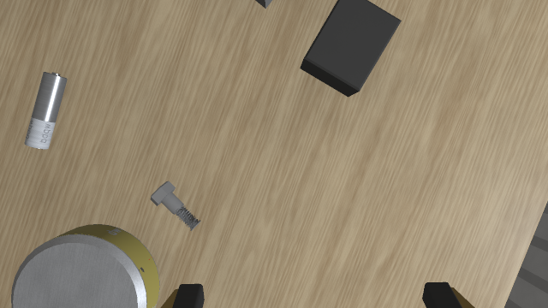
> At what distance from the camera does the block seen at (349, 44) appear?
22.0 cm
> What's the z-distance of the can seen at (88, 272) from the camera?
23.0 cm
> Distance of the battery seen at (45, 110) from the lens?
24.6 cm
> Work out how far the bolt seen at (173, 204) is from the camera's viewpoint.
25.0 cm
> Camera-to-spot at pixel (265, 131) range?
26.0 cm
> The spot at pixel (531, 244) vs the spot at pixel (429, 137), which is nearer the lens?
The spot at pixel (429, 137)
